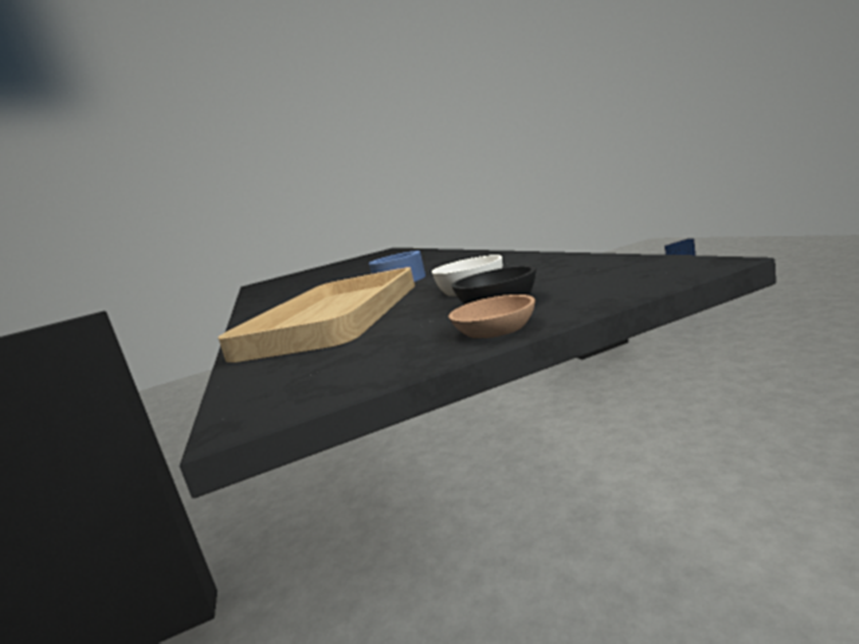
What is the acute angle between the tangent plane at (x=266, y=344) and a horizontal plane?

About 90°

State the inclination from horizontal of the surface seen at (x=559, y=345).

About 90°

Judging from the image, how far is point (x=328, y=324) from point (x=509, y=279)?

About 23 cm

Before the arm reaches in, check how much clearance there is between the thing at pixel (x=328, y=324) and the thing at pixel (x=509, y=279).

About 11 cm

